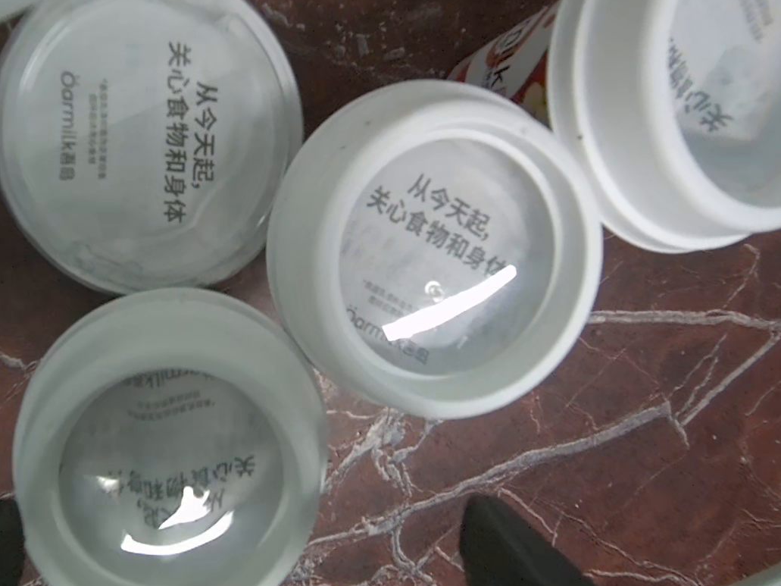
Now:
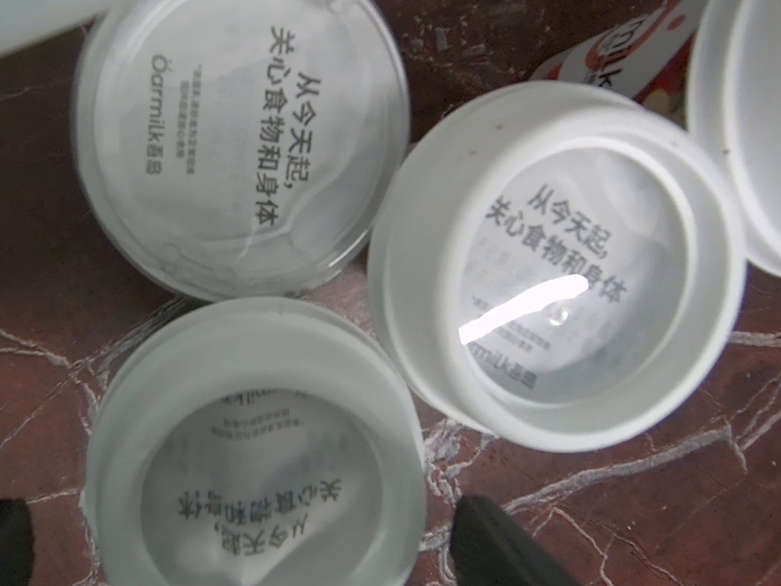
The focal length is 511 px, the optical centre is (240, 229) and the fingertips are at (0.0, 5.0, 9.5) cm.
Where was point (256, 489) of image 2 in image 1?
[171, 467]
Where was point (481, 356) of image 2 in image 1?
[370, 333]
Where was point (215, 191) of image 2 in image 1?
[126, 193]
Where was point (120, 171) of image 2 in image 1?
[36, 178]
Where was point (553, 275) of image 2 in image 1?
[438, 257]
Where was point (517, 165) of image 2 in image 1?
[382, 157]
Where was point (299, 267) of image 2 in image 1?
[206, 260]
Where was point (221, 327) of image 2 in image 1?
[125, 315]
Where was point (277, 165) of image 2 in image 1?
[184, 167]
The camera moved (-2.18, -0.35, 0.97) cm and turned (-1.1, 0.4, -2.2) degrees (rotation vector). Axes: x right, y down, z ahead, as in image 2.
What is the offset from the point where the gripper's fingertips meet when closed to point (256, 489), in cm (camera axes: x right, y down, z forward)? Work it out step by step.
In image 1: (171, 467)
Lens distortion: small
Without the rotation = (171, 467) rotated by (1.1, -0.4, 2.2) degrees = (159, 453)
Parallax in x = 159 - 256 = -97 px
Pixels from centre = 159 - 240 = -81 px
Depth = (focal length * move right - pixels from centre * move ahead) / parallax = (511 * (-2.18) - (-81) * 0.97) / (-97) = (-1113.98 - (-78.57)) / (-97) = -1035.41 / (-97) = 10.7 cm
Right of the camera: about 0.3 cm
Down from the camera: about 5.1 cm
From the fingertips = (right, down, depth) - fingertips = (0.3, 5.1, 10.7) - (0.0, 5.0, 9.5) = (0.3, 0.1, 1.2) cm
Would closing now pinch that exact spot? maybe
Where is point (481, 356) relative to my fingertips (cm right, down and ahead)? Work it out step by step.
In image 1: (370, 333)
Lens distortion: small
Without the rotation = (370, 333) rotated by (1.1, -0.4, 2.2) degrees = (362, 327)
Parallax in x = 362 - 481 = -119 px
Pixels from centre = 362 - 240 = 122 px
Depth = (focal length * move right - pixels from centre * move ahead) / parallax = (511 * (-2.18) - 122 * 0.97) / (-119) = (-1113.98 - 118.34) / (-119) = -1232.32 / (-119) = 10.4 cm
Right of the camera: about 4.9 cm
Down from the camera: about 2.4 cm
From the fingertips = (right, down, depth) - fingertips = (4.9, 2.4, 10.4) - (0.0, 5.0, 9.5) = (4.9, -2.6, 0.9) cm
Would closing now pinch that exact spot? no
